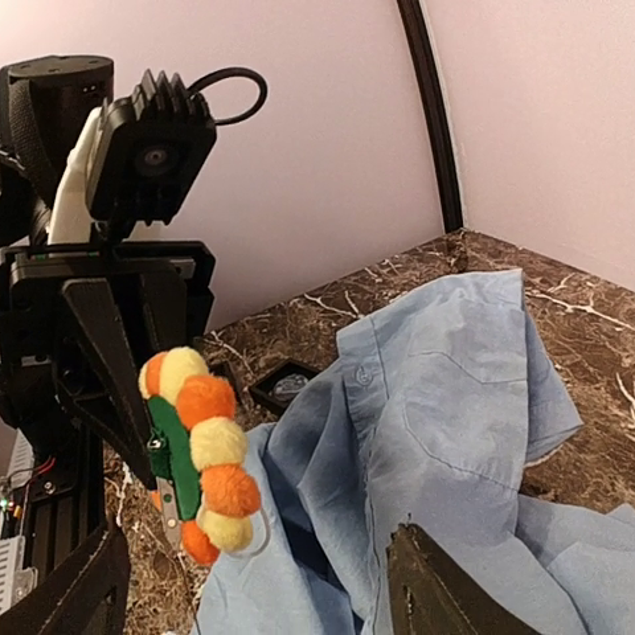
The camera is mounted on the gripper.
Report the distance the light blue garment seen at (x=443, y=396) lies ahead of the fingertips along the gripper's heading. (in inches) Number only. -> 5.9
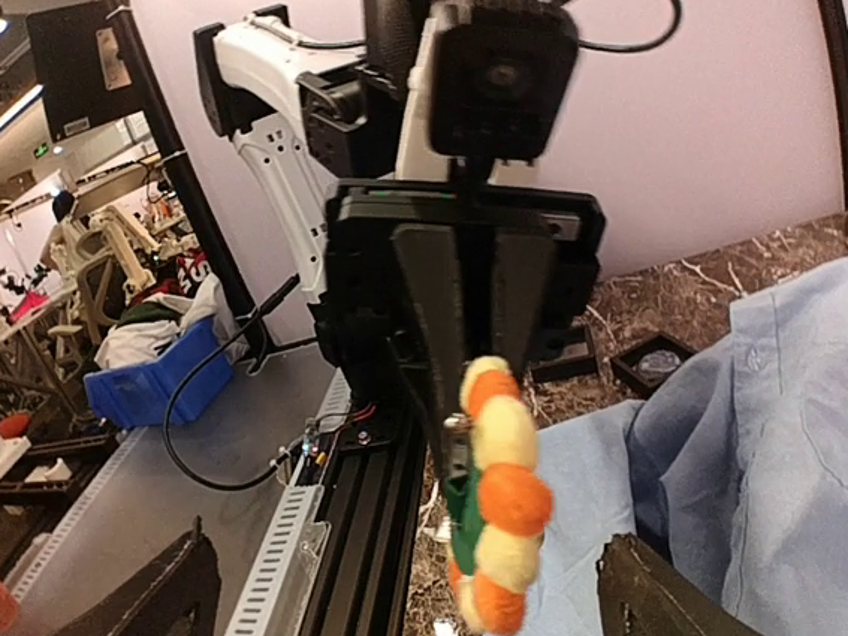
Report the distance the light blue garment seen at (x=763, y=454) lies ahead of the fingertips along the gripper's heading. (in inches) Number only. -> 3.2
